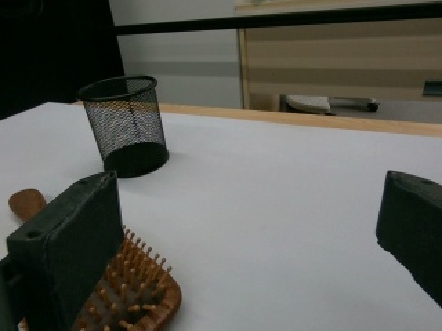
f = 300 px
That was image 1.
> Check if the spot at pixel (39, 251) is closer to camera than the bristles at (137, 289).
yes
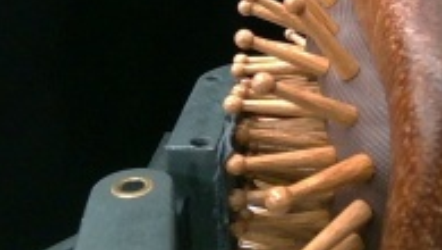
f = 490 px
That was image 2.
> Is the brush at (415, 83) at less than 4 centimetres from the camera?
no
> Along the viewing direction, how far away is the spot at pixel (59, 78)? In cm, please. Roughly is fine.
128 centimetres
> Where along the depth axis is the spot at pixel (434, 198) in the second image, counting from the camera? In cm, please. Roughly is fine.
6 centimetres
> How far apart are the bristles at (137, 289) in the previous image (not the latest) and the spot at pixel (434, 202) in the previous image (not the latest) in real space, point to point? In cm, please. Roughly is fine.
16 centimetres
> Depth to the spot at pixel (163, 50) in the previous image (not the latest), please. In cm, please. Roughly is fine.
162 centimetres
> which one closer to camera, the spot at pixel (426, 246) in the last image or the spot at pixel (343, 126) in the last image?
the spot at pixel (426, 246) in the last image
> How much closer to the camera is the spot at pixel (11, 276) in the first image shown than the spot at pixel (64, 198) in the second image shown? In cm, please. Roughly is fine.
128 centimetres
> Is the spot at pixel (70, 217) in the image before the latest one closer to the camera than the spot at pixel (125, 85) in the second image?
yes
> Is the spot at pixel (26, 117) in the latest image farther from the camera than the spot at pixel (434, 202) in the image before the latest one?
yes
